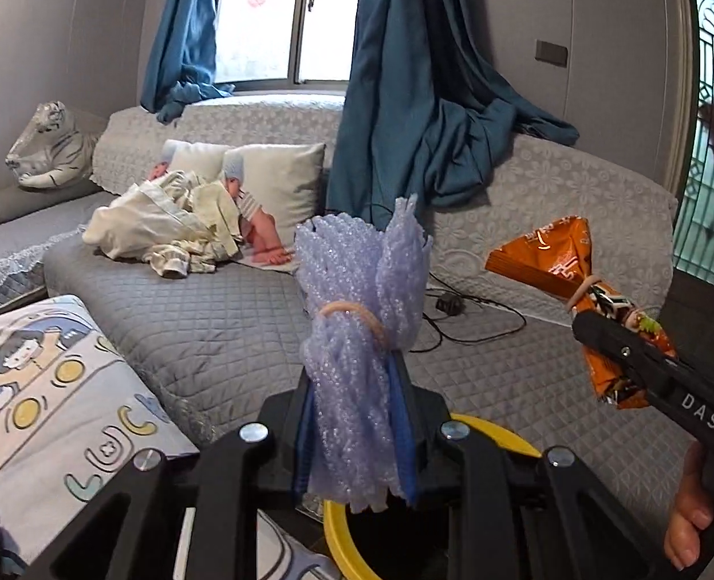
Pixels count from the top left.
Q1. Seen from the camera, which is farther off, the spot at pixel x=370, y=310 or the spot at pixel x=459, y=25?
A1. the spot at pixel x=459, y=25

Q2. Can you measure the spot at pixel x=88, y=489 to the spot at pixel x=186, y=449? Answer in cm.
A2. 12.4 cm

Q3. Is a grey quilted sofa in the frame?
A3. yes

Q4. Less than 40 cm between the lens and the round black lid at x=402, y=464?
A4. not in frame

